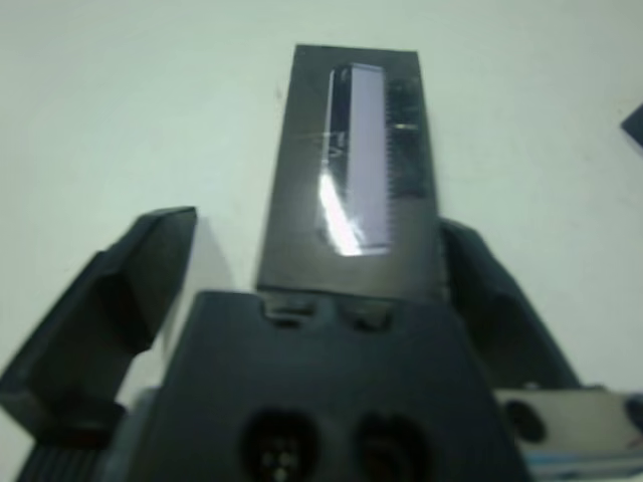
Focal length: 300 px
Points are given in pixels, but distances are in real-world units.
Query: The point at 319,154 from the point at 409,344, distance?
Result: Estimated: 0.075 metres.
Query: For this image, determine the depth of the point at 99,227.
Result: Estimated at 0.115 metres.
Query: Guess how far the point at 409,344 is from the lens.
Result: 0.051 metres, roughly.
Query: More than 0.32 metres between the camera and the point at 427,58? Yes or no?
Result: no
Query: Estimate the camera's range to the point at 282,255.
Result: Somewhere near 0.091 metres.
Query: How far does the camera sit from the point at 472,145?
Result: Roughly 0.134 metres.
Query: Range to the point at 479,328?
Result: 0.075 metres.
